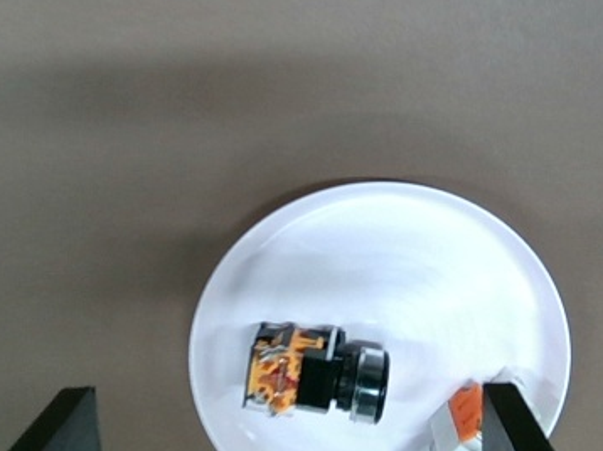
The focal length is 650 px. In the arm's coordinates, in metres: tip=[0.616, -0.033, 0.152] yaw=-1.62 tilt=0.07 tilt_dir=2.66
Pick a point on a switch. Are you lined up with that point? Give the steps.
Switch: at (314, 369)
Where the gripper would land: (315, 225)
Error right in the picture ≈ -0.001 m
Error up in the picture ≈ -0.063 m
Picture right, in the arm's axes = (cos(yaw), sin(yaw)) = (cos(-1.62), sin(-1.62)) = (-0.049, -0.999)
Picture up, in the arm's axes = (-sin(yaw), cos(yaw)) = (0.999, -0.049)
Move = error right × picture right + error up × picture up = -0.001 × (-0.049, -0.999) + (-0.063) × (0.999, -0.049) = (-0.063, 0.004) m
New position = tip + move = (0.616, -0.033) + (-0.063, 0.004) = (0.553, -0.029) m
Distance to move = √((-0.063)² + 0.004²) = 0.063 m
Lined up (within 0.02 m)? 0.063 ≥ 0.02, so no
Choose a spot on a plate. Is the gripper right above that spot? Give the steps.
Plate: at (378, 259)
Where the gripper would land: (315, 225)
Error right in the picture ≈ 0.030 m
Error up in the picture ≈ -0.019 m
Picture right, in the arm's axes = (cos(yaw), sin(yaw)) = (cos(-1.62), sin(-1.62)) = (-0.049, -0.999)
Picture up, in the arm's axes = (-sin(yaw), cos(yaw)) = (0.999, -0.049)
Move = error right × picture right + error up × picture up = 0.030 × (-0.049, -0.999) + (-0.019) × (0.999, -0.049) = (-0.020, -0.029) m
New position = tip + move = (0.616, -0.033) + (-0.020, -0.029) = (0.596, -0.062) m
Distance to move = √((-0.020)² + (-0.029)²) = 0.035 m
Lined up (within 0.02 m)? 0.035 ≥ 0.02, so no
